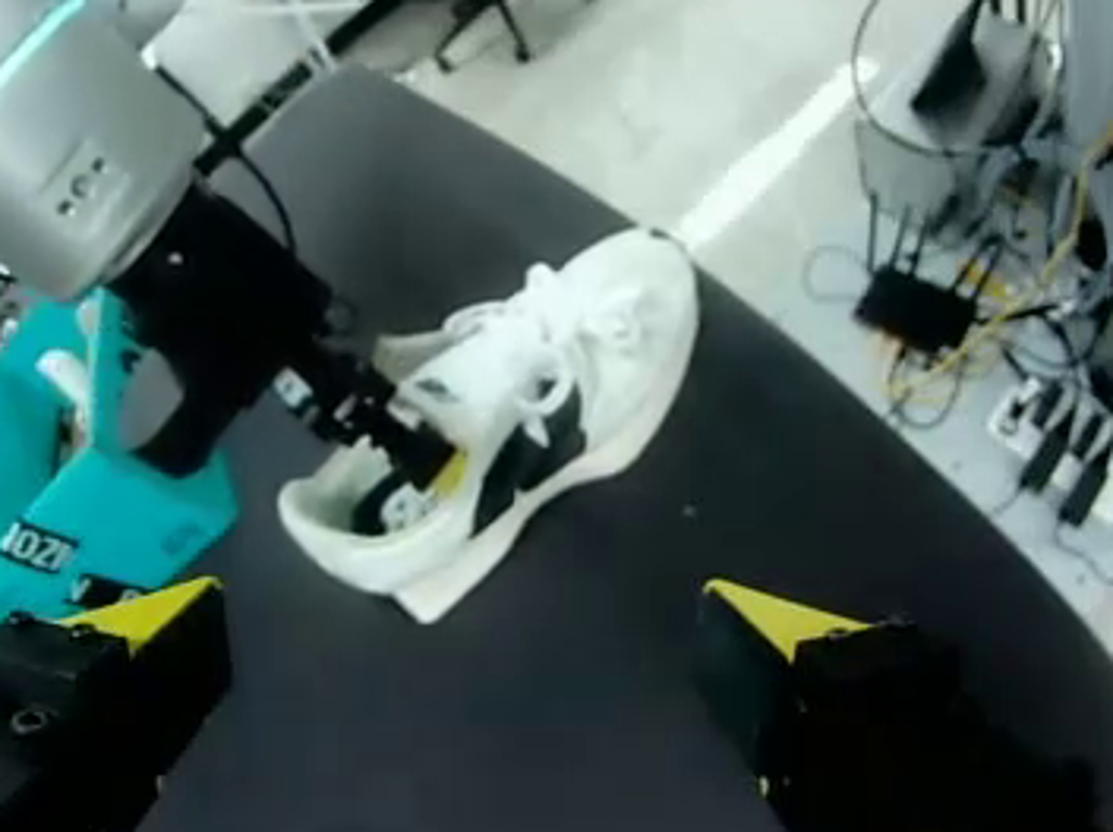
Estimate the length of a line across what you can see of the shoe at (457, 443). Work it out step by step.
True size: about 28.3 cm
Edges: (313, 559), (690, 258)
Size in pixels = sqrt((690 - 313)^2 + (559 - 258)^2) = 482 px
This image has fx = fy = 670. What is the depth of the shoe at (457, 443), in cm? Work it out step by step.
Distance = focal length * true size / size in pixels = 670 * 28.3 / 482 = 39.3 cm
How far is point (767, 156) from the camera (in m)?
1.429
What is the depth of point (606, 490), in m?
0.385
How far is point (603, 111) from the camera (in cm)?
183.1
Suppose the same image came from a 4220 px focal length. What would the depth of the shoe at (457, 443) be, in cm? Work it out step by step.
Distance = focal length * true size / size in pixels = 4220 * 28.3 / 482 = 247.8 cm
